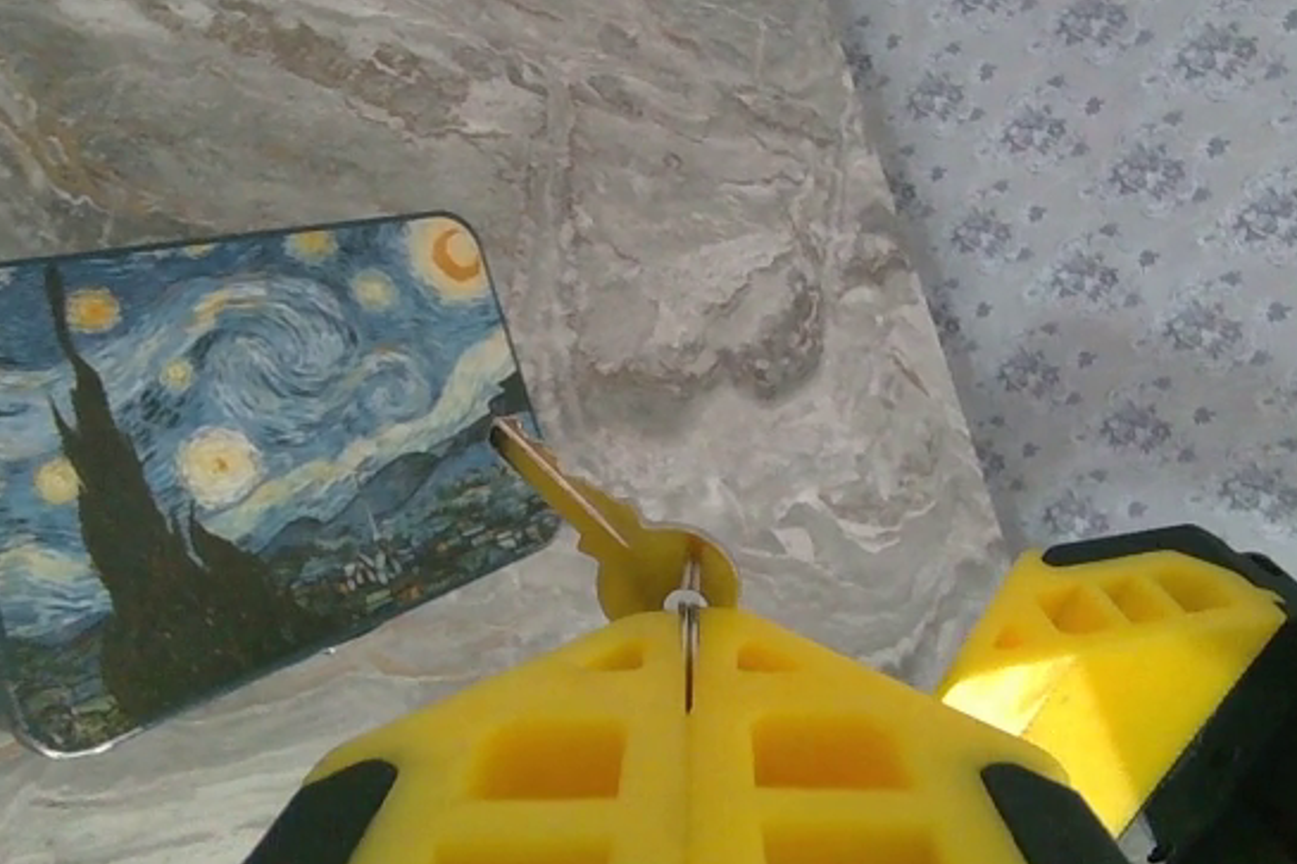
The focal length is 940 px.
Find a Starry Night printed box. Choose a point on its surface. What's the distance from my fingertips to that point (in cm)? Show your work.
Where the fingertips would meet: at (686, 667), depth ≈ 9.3 cm
Starry Night printed box: at (203, 458), depth ≈ 26.6 cm
Ahead = object depth - fingertip depth = 26.6 - 9.3 = 17.3 cm
Right of the fingertips ≈ -13.6 cm
Down from the fingertips ≈ 0.6 cm
Straight-line distance = sqrt(ahead^2 + right^2 + down^2) = sqrt(17.3^2 + (-13.6)^2 + 0.6^2) = 22.0 cm
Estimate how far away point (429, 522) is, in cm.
30.8
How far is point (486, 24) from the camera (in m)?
0.488
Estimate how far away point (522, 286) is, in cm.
45.7
